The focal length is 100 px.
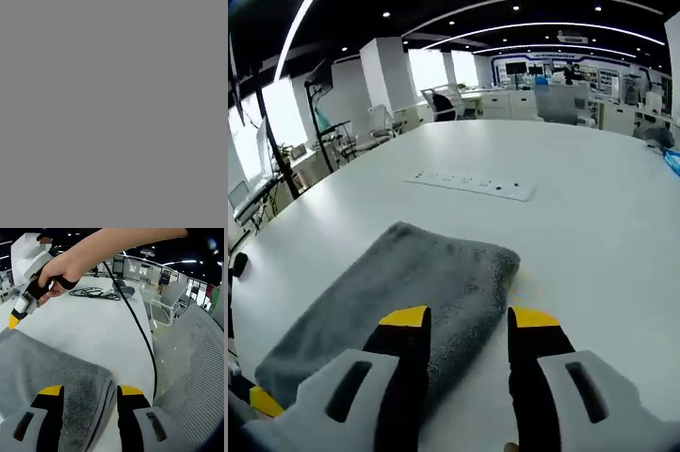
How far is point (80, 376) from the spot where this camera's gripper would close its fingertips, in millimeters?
38

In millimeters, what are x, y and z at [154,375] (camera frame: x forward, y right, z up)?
(196, 96, -76)

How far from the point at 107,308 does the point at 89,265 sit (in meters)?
0.292

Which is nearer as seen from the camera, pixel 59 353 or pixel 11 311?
pixel 59 353

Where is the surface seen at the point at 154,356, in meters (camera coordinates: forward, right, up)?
(0.243, 0.115, -0.041)

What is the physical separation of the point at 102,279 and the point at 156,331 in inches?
54.60

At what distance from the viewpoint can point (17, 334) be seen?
185 mm

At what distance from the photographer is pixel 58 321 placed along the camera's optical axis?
28.6cm

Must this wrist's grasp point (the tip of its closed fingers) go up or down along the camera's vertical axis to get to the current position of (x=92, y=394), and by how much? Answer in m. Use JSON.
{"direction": "down", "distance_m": 0.029}

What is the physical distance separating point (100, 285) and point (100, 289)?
0.582 ft

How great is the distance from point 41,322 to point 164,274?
677.1 cm

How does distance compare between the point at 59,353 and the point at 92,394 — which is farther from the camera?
the point at 59,353

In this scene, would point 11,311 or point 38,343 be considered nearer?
point 38,343

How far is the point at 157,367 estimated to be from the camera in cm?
20.9

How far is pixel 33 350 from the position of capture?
162 millimetres

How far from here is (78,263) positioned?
109 millimetres

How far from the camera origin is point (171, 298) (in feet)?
3.447

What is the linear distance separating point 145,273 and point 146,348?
6503 millimetres

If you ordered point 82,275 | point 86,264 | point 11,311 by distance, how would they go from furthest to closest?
point 11,311, point 82,275, point 86,264

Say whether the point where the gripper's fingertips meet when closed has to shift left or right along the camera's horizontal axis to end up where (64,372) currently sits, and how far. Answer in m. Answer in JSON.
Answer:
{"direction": "left", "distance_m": 0.055}

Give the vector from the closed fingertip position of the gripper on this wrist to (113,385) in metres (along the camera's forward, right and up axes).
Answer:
(0.032, 0.029, -0.022)

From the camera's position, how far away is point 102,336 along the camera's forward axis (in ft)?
0.861

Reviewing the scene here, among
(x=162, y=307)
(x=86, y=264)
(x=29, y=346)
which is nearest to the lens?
(x=86, y=264)

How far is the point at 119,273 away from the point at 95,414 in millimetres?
6721

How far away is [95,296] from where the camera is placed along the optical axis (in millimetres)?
494

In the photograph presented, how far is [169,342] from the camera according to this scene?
0.723 ft

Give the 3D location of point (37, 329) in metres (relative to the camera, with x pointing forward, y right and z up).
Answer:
(0.242, -0.230, 0.036)
